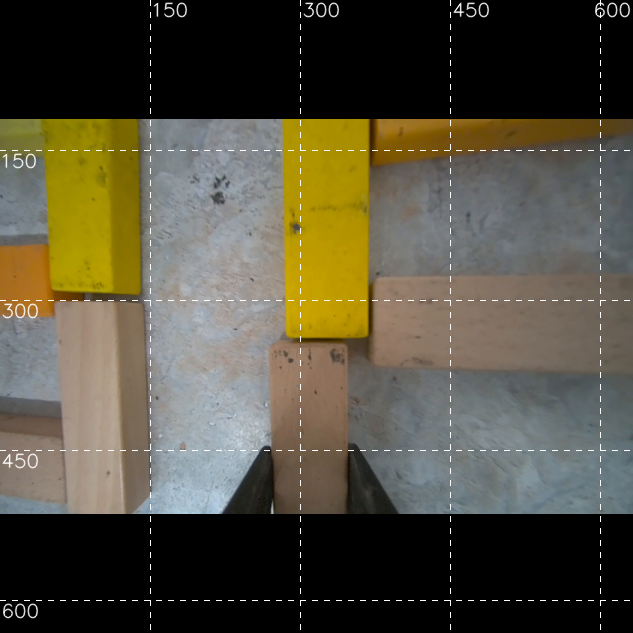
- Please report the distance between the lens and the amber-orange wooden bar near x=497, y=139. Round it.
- About 3in
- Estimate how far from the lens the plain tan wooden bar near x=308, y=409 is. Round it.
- About 3in
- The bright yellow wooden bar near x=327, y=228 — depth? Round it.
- About 3in
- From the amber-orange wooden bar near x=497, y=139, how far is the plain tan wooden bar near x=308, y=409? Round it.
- About 4in
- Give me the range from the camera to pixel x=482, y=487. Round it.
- About 4in
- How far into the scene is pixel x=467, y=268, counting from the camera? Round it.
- About 3in
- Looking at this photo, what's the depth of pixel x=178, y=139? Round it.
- About 4in
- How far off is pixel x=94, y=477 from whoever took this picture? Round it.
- About 4in
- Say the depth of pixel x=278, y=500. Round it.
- About 3in
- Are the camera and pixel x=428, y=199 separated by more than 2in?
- Yes
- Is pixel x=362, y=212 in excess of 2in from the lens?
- Yes
